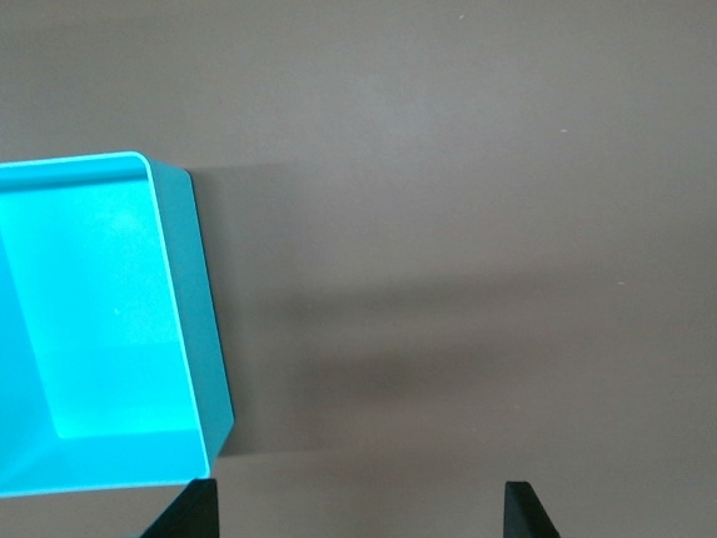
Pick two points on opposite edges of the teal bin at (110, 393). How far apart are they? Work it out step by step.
Actual size ≈ 32.8 cm
Edge pixels: (89, 157), (113, 487)
Apparent size = √((113 - 89)² + (487 - 157)²) = 331 px
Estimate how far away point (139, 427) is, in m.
0.591
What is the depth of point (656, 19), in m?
0.482
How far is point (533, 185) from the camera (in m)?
0.520
